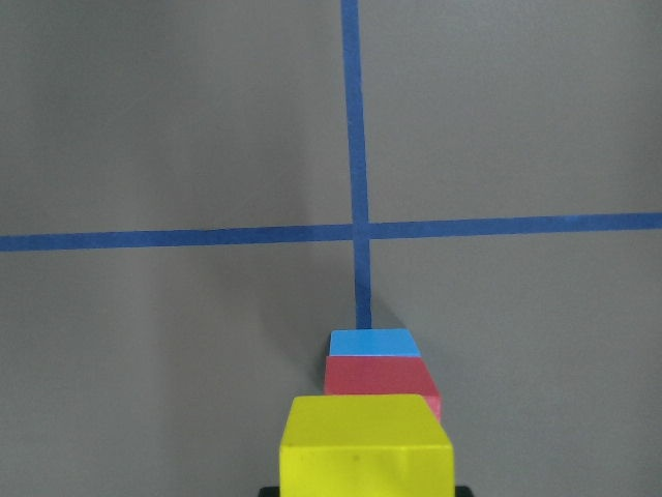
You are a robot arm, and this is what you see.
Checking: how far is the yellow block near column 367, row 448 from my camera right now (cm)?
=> Roughly 13.7 cm
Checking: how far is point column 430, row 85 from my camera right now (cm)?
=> Roughly 28.4 cm
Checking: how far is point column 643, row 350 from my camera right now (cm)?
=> Roughly 29.7 cm
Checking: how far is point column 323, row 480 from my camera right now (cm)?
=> Roughly 13.5 cm
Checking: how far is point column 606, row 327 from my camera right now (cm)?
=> Roughly 29.7 cm
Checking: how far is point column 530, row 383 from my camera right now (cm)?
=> Roughly 30.2 cm
